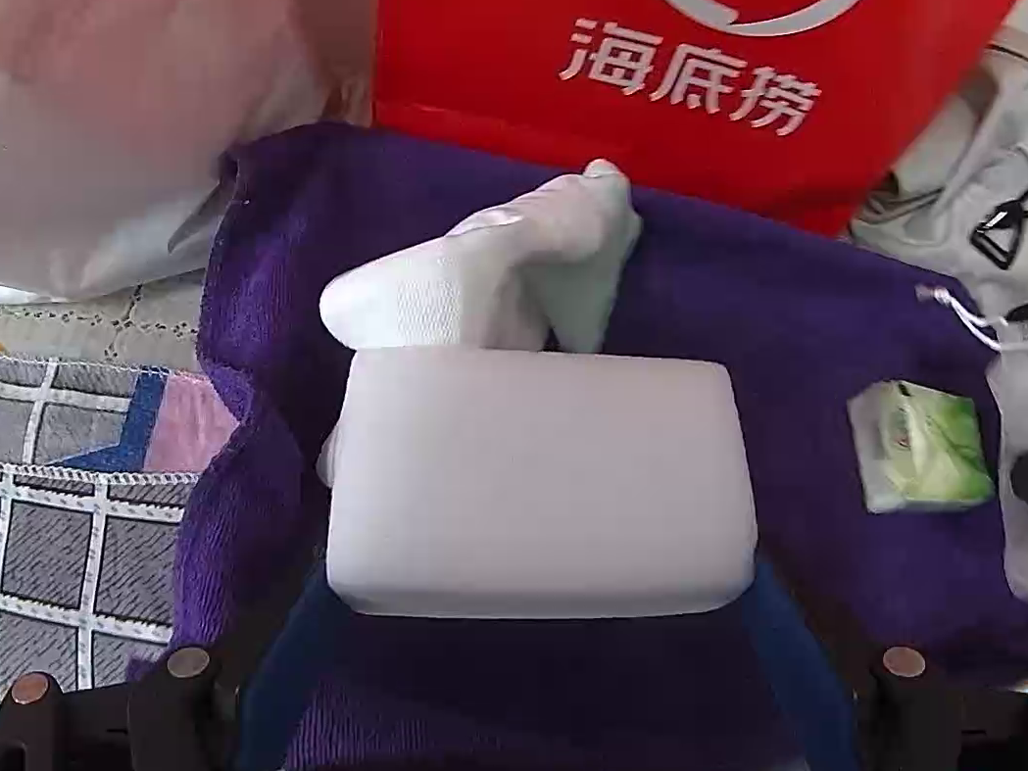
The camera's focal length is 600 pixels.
How should the purple towel seen at (611, 706) be displaced, using the camera's left/right, up/down and forward/back directions, so that it sits where the white foam block seen at (496, 481) is?
1) left: 29mm, up: 82mm, back: 62mm
2) left: 29mm, down: 82mm, back: 62mm
3) right: 29mm, up: 82mm, back: 62mm
4) right: 29mm, down: 82mm, back: 62mm

1) left: 29mm, up: 82mm, back: 62mm

Is the white foam block seen at (496, 481) too wide for a 20mm grip?
1) No
2) Yes

2) Yes

